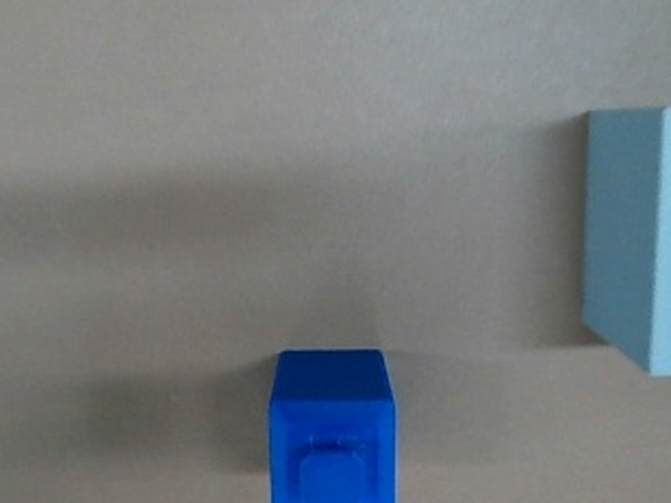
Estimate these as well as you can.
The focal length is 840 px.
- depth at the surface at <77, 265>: 14 in
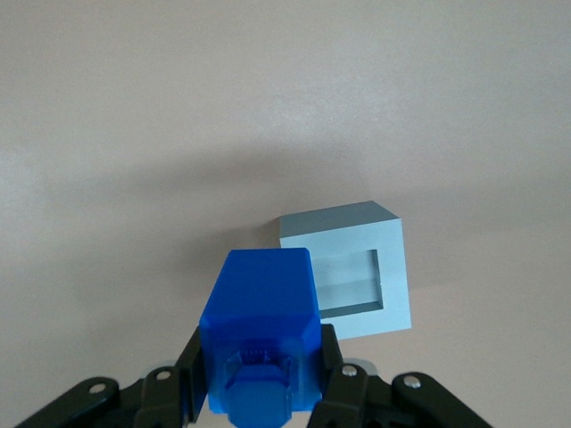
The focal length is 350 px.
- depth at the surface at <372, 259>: 10 in
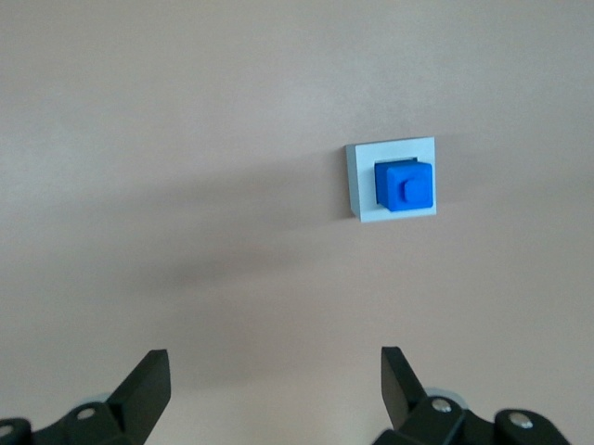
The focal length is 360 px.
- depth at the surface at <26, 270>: 20 in
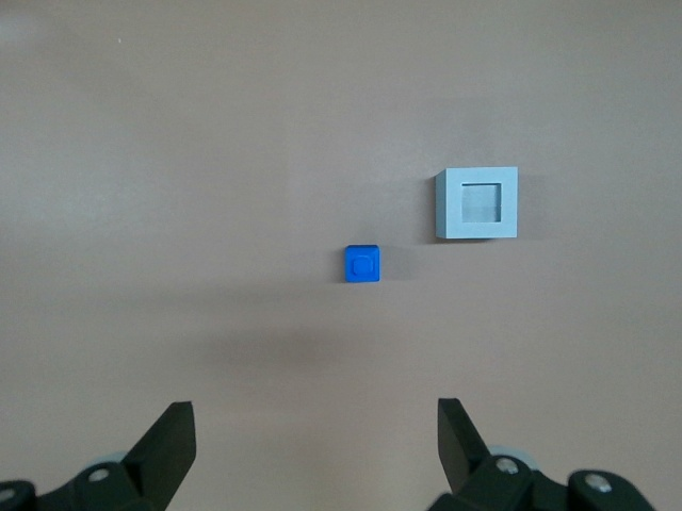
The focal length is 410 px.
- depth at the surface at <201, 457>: 26 in
